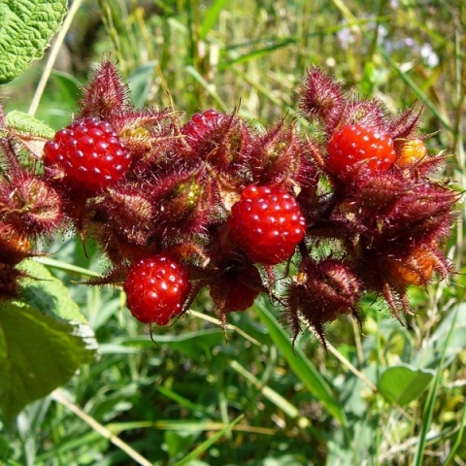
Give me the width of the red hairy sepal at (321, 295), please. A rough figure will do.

1 cm

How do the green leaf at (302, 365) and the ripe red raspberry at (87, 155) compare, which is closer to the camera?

the ripe red raspberry

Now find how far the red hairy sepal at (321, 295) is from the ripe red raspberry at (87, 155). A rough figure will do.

4 cm

